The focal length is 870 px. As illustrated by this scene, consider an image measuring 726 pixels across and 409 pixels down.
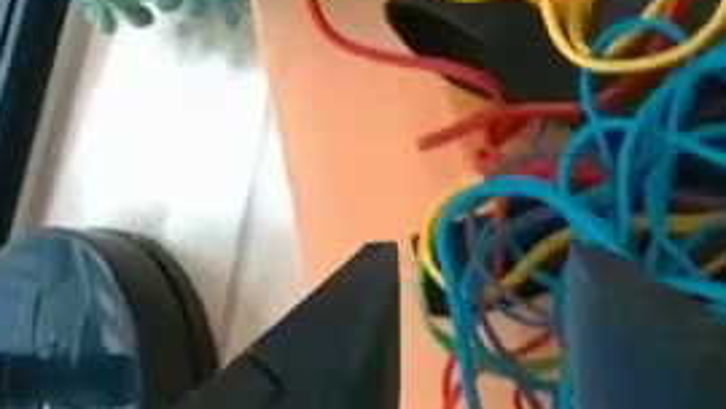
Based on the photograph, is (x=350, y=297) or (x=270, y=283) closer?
(x=350, y=297)

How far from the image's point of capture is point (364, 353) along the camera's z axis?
0.251 feet

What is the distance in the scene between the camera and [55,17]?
0.374m

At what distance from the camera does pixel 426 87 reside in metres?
0.227

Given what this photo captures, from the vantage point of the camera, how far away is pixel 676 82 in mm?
166

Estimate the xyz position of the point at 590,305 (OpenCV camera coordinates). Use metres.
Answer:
(0.024, 0.011, 0.092)

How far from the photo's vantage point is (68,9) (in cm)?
37.6

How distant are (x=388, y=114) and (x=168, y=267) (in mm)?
118

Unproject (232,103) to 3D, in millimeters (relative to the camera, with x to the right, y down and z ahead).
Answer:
(-45, -36, 306)

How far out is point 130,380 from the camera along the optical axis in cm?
27.5

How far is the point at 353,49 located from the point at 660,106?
80mm

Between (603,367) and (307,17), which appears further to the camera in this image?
(307,17)

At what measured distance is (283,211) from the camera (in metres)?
0.284

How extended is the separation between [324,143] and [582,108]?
63 millimetres

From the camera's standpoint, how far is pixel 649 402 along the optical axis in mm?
78

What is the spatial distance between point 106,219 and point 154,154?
0.034m

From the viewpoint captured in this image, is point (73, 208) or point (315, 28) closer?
point (315, 28)

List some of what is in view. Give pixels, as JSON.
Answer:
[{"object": "teal rubber band", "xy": [681, 187]}]
